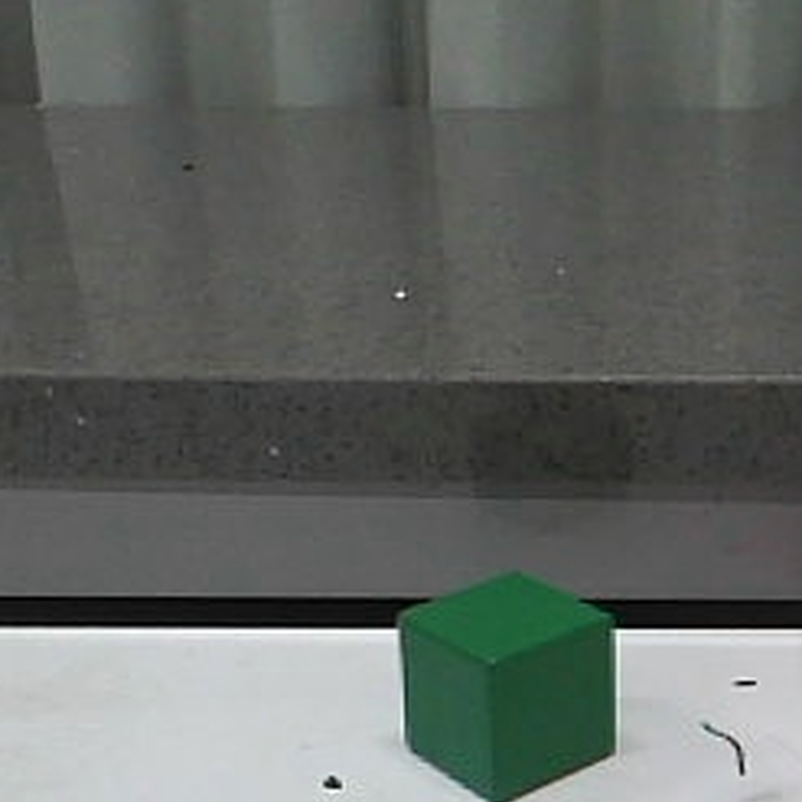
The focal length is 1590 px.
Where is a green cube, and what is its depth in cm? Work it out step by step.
Position in the image: (506, 663)
Edges: (503, 575), (515, 793)
Size in the image = √((515 − 503)² + (793 − 575)²) = 218 px
Real size ≈ 6.9 cm
Depth = focal length × real size / size in the image = 1590 × 6.9 / 218 = 50.3 cm
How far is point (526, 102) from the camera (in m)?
1.140
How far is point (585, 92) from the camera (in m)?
1.170
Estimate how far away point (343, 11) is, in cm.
112.3
